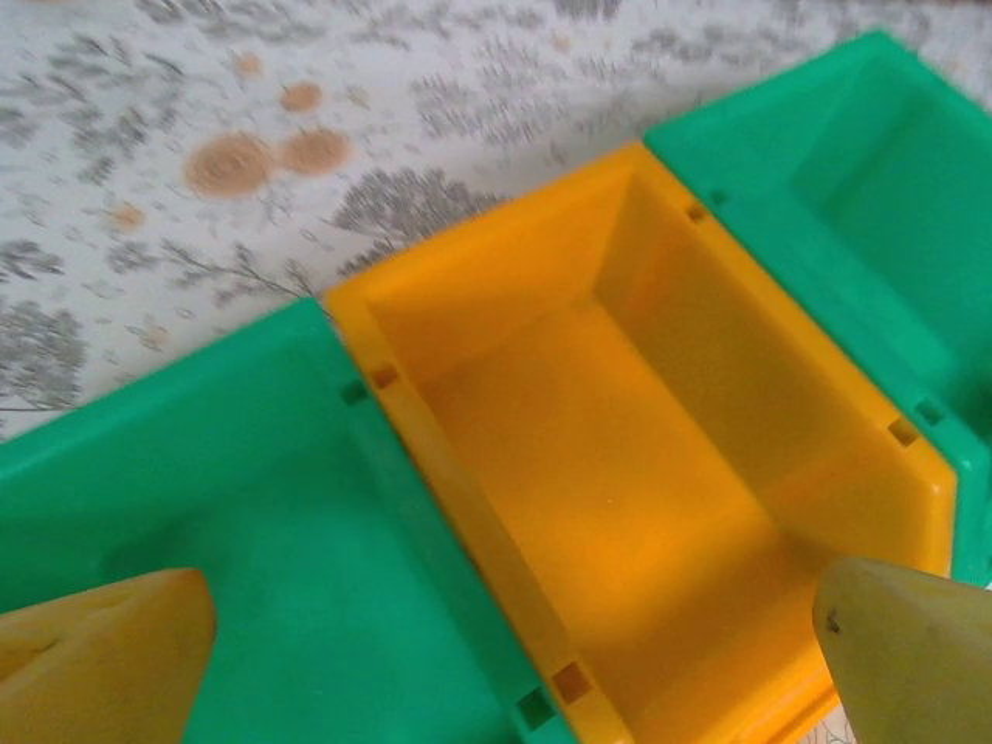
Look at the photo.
Projected onto the approach axis, the distance from the fingertips to the orange bin at <620, 465> comes to 13 cm.
The orange bin at <620, 465> lies to the gripper's right.
